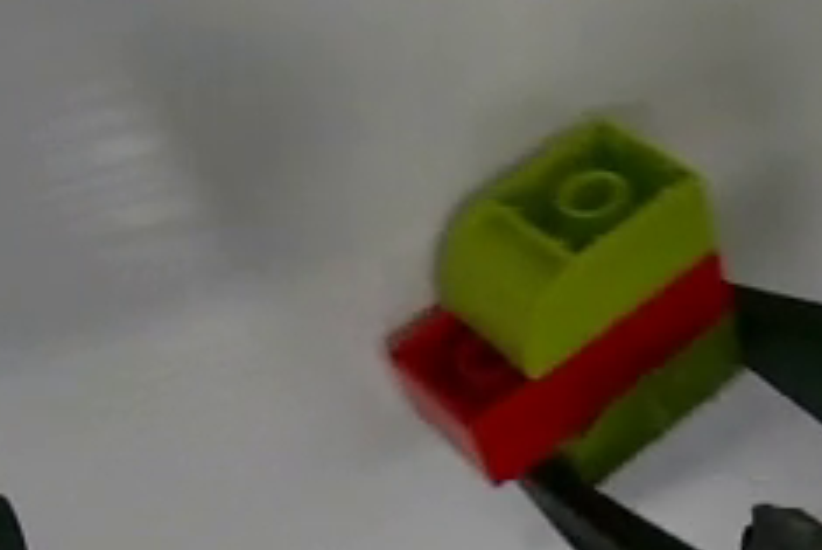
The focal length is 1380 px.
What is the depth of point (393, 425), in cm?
30.3
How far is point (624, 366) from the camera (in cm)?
28.0
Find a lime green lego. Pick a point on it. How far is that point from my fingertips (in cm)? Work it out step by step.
Where the fingertips would meet: pixel (356, 534), depth ≈ 14.9 cm
Lime green lego: pixel (603, 218), depth ≈ 26.3 cm
Forward = object depth − fingertip depth = 26.3 − 14.9 = 11.4 cm
Right of the fingertips ≈ 4.3 cm
Down from the fingertips ≈ -4.8 cm
Distance = √(forward² + right² + down²) = √(11.4² + 4.3² + (-4.8)²) = 13.1 cm
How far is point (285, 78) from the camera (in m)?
0.245
